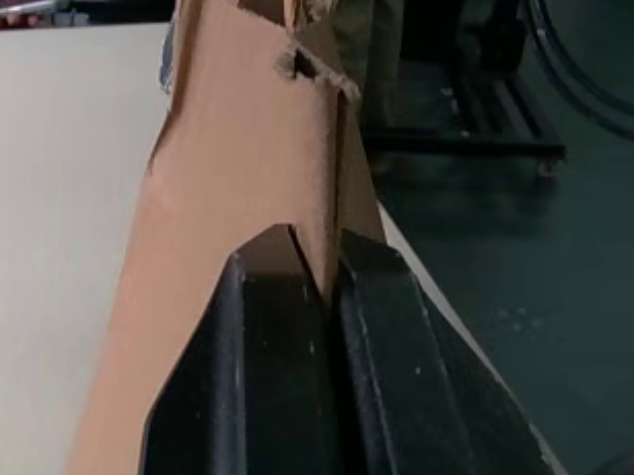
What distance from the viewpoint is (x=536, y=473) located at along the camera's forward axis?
67mm

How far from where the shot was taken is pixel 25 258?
362mm

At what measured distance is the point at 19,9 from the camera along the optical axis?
88.4 centimetres

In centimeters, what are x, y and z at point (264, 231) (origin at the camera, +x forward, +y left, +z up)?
(8.6, 0.6, 0.1)

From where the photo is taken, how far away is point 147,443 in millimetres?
65

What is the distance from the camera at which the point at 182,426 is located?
0.065 m

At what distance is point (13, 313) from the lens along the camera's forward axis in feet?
1.074

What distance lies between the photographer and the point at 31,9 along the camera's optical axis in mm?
885

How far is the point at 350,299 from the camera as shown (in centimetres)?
7.6

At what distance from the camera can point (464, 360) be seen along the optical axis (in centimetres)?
7.1
